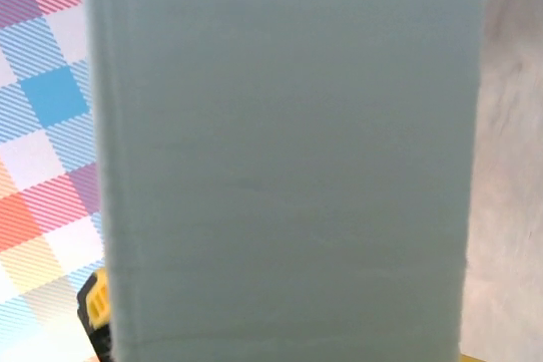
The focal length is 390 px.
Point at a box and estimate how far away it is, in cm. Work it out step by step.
Location: (294, 188)
Endpoints: (103, 207), (468, 207)
Size in the image = 468 - 103 = 365 px
True size ~ 4.7 cm
Depth = focal length * true size / size in the image = 390 * 4.7 / 365 = 5.0 cm
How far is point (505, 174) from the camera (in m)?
0.187
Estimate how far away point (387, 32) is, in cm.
4.8
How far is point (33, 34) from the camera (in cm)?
68.1
